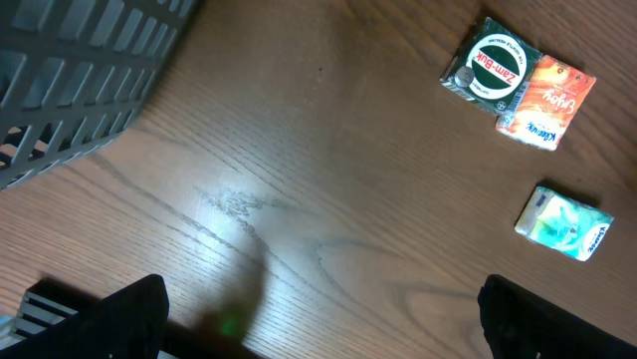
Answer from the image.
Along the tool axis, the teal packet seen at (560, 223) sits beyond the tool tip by 19.6cm.
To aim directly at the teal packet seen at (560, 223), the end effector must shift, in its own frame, down.
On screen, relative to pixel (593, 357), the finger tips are higher.
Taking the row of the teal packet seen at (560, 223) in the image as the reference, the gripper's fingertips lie below it.
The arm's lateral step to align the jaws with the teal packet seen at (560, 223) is 23.8cm to the right.
